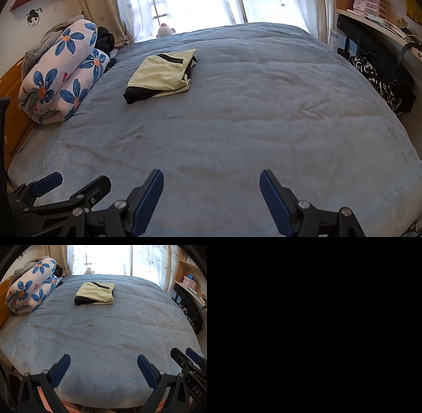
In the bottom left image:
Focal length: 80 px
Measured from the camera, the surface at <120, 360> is 27 cm away.
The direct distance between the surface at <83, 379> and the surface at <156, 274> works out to 167 cm.
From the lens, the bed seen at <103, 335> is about 34 cm away.
